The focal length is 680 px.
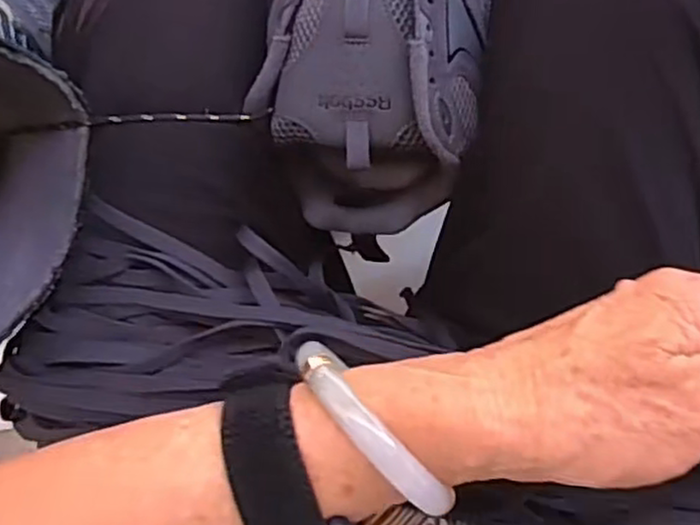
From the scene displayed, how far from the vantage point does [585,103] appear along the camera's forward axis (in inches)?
11.26

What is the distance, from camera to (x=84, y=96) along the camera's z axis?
324mm

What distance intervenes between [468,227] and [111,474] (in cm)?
20.1

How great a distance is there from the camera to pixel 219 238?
336 mm

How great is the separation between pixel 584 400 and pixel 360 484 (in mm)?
69

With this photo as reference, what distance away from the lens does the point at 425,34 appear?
0.299 metres

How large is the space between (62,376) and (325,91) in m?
0.178

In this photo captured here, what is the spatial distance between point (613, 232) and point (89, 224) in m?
0.244

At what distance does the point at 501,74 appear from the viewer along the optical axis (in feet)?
1.005

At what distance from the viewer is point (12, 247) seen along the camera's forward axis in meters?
0.359

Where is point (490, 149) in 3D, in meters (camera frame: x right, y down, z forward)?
(0.067, -0.054, 0.317)

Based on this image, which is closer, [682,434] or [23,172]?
[682,434]

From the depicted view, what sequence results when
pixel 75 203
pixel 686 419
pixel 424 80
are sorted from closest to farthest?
pixel 686 419, pixel 424 80, pixel 75 203

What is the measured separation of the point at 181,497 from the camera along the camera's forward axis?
0.666 feet

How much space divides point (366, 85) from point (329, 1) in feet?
0.140

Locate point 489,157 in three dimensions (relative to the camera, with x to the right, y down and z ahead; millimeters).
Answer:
(67, -51, 318)

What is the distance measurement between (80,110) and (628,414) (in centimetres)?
26.7

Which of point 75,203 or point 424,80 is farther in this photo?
point 75,203

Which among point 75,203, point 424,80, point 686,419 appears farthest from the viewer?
point 75,203

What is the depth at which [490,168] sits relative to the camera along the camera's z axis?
319mm

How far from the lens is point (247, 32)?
330 mm

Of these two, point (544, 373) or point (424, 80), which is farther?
point (424, 80)

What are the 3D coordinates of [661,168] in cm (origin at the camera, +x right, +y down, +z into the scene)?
(13.8, -4.2, 29.2)
